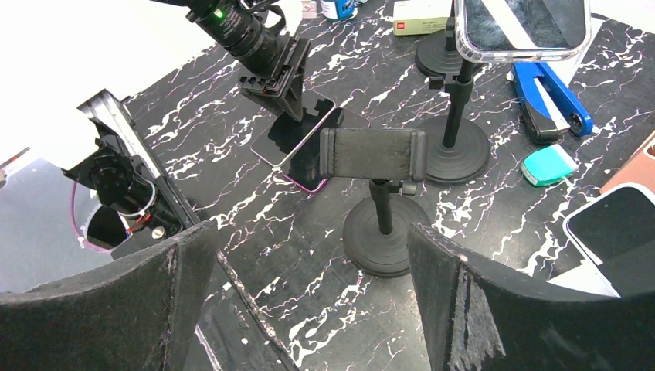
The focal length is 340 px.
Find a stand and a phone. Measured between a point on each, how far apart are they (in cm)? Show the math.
Stand: pixel (381, 216), depth ≈ 36.8 cm
Phone: pixel (510, 30), depth ≈ 19.8 cm
Offset across the image ≈ 13.5 cm
Depth offset = 36.8 − 19.8 = 17.0 cm
Straight-line distance = √(offset across the image² + depth offset²) = √(13.5² + 17.0²) = 21.7 cm
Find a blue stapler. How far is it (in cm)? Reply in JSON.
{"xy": [535, 73], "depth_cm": 47.7}
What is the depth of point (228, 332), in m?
0.418
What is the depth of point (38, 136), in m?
0.364
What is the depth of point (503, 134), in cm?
47.3
